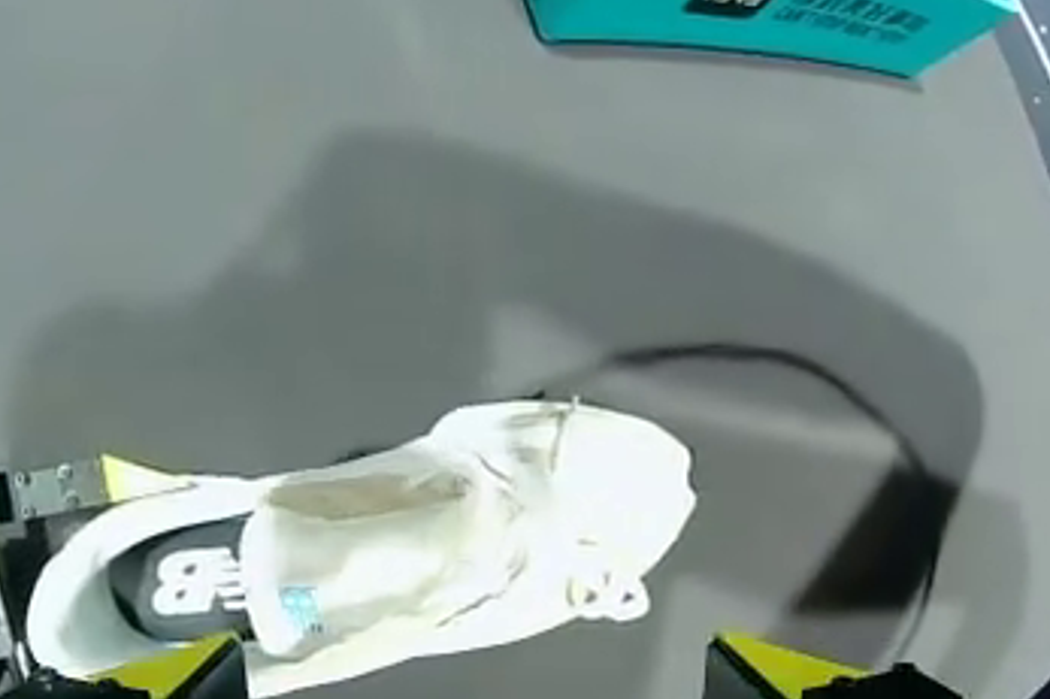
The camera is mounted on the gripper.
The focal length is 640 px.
Q1. An instruction says 'move ___ from the white sneaker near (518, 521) to reach the dark insole' in the camera's view. Which word would make it wrong, left or right?
A1. right

Q2. To help someone find the dark insole, should I tell them to look left of the white tongue in the image?
A2. yes

Q3. The white tongue would end up on which side, left or right, if the picture were turned through 180°?
A3. right

